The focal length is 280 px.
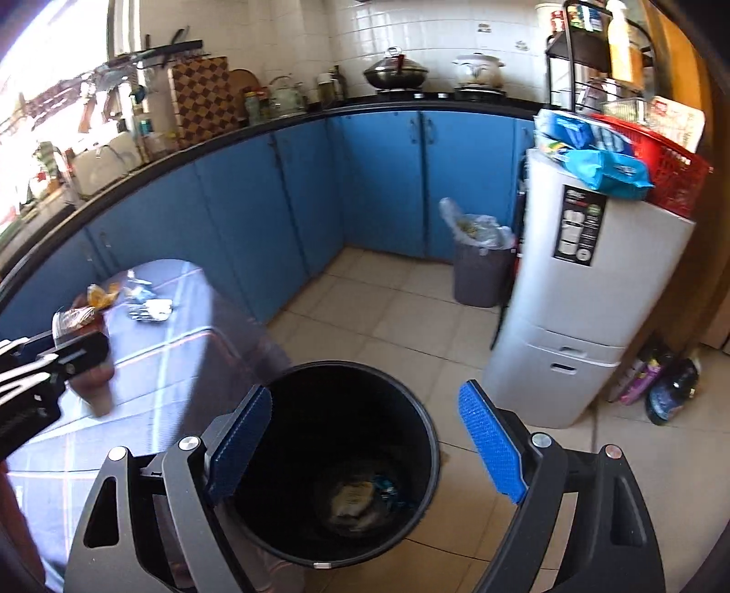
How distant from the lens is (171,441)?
0.582 ft

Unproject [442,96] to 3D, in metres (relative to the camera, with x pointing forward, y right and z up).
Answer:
(0.923, 0.336, 0.924)

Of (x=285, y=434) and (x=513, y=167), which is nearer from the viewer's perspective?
(x=285, y=434)

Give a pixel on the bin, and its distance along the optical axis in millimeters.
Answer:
(338,379), 318 millimeters

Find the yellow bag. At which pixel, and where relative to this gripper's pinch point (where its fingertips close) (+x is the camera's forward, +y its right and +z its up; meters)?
(351, 500), offset (0.245, -0.022, -0.269)

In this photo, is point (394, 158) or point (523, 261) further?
point (394, 158)

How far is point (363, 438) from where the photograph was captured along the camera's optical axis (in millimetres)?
423

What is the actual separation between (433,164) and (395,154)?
0.566ft

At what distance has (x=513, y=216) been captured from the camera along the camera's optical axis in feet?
3.326

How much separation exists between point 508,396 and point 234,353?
2.281 ft

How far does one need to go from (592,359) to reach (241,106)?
1.796 meters

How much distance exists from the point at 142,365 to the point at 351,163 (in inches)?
48.30

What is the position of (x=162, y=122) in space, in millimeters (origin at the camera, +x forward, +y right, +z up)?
(809, -927, 858)

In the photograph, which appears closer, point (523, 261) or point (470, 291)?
point (523, 261)

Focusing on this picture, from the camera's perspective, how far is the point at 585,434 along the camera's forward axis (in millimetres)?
617

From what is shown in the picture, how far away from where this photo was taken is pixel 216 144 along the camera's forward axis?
68.6cm

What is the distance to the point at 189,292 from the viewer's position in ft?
1.111

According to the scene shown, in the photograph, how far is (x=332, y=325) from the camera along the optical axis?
113.3 centimetres

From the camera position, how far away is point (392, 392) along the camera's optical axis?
0.289 metres
